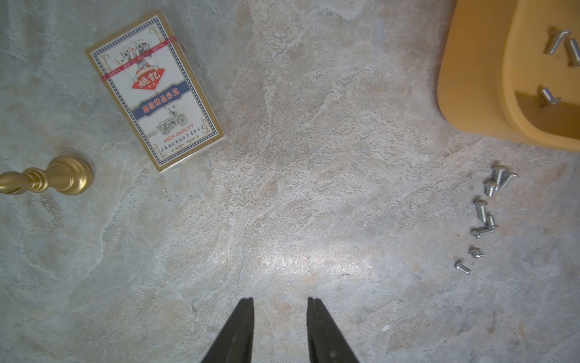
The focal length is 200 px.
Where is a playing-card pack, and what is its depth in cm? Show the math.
Pixel: (155, 91)
Endpoints: (123, 111), (193, 72)
Span in the image = sqrt((193 - 123)^2 + (111 - 72)^2) = 80 px
Actual span: about 5.5 cm
Depth = focal length * actual span / span in the image = 200 * 5.5 / 80 = 13.8 cm
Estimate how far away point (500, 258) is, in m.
0.220
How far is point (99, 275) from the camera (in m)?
0.182
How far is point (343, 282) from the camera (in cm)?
20.7
